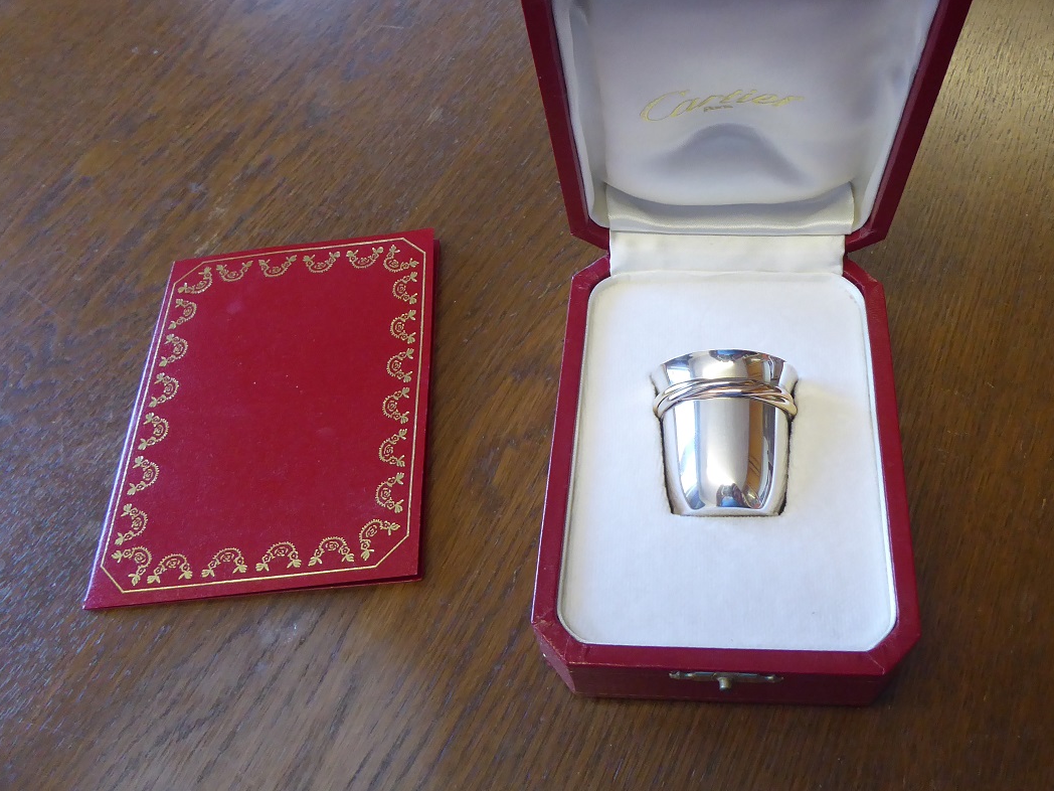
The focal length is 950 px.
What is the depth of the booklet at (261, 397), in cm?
29.7
